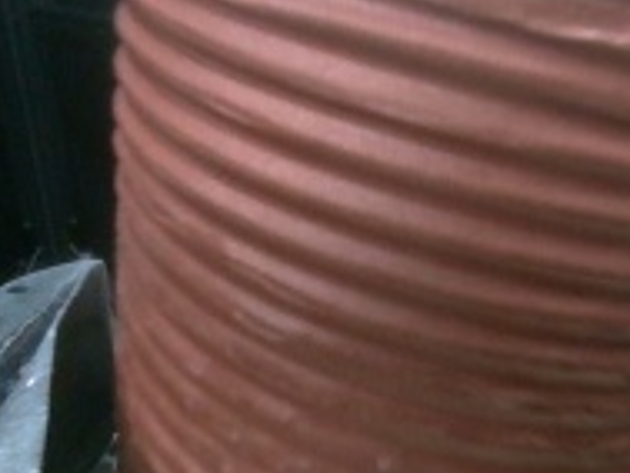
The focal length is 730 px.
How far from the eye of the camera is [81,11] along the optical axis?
131.0 centimetres

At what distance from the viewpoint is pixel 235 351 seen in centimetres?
6.1

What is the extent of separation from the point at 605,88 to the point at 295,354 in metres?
0.031

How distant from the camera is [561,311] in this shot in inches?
2.14

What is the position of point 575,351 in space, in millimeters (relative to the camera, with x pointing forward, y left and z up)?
(55, -20, -9)

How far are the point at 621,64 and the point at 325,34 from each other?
0.070ft

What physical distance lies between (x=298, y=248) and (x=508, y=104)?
1.9 cm

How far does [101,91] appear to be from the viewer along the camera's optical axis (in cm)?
132.2

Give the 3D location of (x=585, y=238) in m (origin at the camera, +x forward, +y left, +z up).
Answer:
(0.053, -0.020, 0.000)

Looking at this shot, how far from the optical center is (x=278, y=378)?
2.35 inches

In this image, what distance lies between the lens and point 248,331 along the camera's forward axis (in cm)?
6.0

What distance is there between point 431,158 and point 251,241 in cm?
1.6

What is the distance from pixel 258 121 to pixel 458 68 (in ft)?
0.052

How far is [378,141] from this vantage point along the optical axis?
53mm

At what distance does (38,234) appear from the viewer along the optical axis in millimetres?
1444

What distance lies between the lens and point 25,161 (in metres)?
1.404

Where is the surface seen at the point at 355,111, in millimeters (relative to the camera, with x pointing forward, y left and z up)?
(53, -3, 9)
